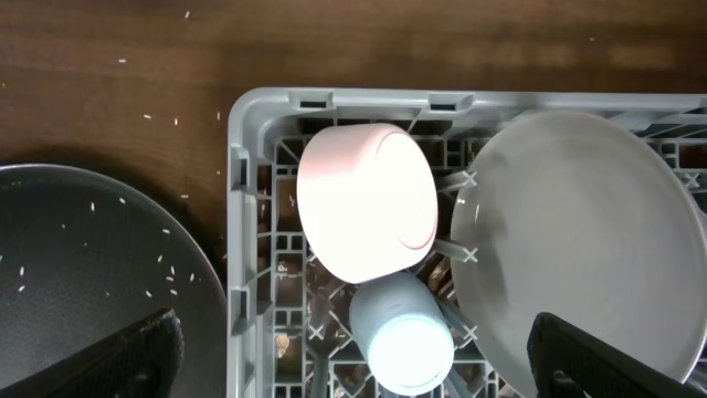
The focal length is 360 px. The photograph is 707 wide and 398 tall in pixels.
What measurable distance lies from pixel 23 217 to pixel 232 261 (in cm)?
24.6

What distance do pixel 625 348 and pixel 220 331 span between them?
0.989 ft

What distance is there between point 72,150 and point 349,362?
32.6 centimetres

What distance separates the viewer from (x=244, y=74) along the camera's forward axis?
34.4 centimetres

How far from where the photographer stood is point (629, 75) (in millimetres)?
350

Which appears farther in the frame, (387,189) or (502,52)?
(502,52)

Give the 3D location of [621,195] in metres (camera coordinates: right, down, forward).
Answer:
(0.141, -0.002, 0.185)

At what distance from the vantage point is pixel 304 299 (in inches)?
12.68

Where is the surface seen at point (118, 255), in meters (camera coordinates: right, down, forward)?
(-0.215, 0.053, 0.330)

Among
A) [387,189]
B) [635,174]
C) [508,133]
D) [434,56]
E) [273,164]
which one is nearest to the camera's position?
[635,174]

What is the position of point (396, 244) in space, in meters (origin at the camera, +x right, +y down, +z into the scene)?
(0.029, 0.030, 0.229)

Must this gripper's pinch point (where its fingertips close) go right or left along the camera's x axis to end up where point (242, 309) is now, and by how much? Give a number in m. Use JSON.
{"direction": "left", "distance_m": 0.076}

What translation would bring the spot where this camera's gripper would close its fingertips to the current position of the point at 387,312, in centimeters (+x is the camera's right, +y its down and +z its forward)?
(2.4, 3.9, 13.6)

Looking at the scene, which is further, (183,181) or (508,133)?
(183,181)

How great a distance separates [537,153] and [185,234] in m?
0.299

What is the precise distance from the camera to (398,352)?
0.741 feet

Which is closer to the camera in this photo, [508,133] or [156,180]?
[508,133]

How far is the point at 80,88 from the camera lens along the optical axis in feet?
1.118

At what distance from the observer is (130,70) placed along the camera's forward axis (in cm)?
34.2

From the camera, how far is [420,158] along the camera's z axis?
9.99 inches

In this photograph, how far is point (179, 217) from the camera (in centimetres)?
33.6

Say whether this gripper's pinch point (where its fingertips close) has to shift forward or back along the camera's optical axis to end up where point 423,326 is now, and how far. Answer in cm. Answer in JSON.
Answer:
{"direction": "forward", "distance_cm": 13.3}

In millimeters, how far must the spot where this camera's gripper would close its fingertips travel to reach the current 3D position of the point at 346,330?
235

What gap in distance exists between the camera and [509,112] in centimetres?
25.9

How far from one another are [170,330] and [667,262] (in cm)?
20.5

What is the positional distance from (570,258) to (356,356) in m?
0.194

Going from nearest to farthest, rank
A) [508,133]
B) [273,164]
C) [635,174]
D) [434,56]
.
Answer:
[635,174] → [508,133] → [273,164] → [434,56]
